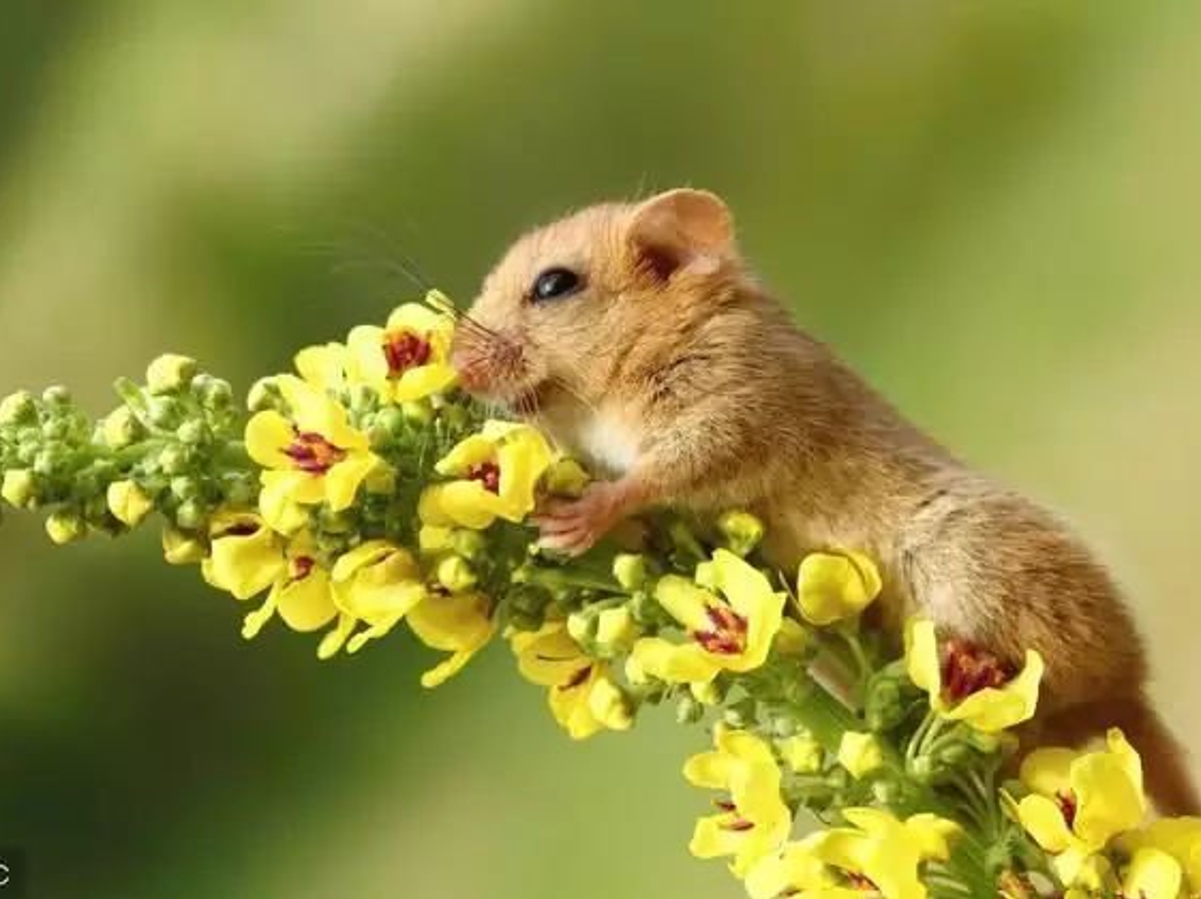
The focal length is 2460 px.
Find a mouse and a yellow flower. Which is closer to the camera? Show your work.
Mouse: pixel (793, 452), depth ≈ 24.8 cm
Yellow flower: pixel (713, 623), depth ≈ 22.0 cm
Compare the depths: 22.0 < 24.8
Closer: yellow flower
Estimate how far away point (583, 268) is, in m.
0.26
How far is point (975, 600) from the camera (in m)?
0.24
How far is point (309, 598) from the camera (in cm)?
23.2
